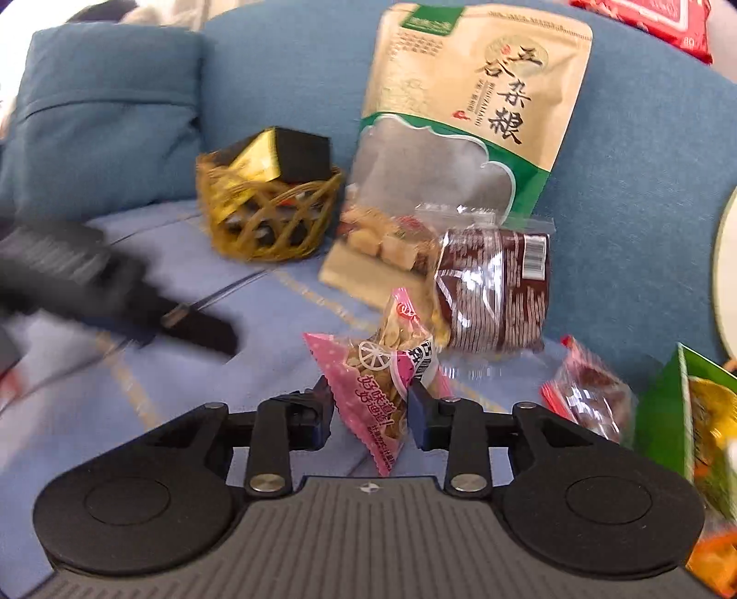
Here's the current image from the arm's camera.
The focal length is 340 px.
Between point x=326, y=263 and point x=339, y=398, the lens is nearest to point x=339, y=398.
Point x=575, y=226 lies at a distance from point x=523, y=198 of about 58mm.
From where the picture was taken, point x=591, y=425 is about 158mm away.
Between point x=567, y=151 and point x=339, y=398, the distance is 259mm.
The distance from the camera to point x=567, y=151 comes out to 232mm.
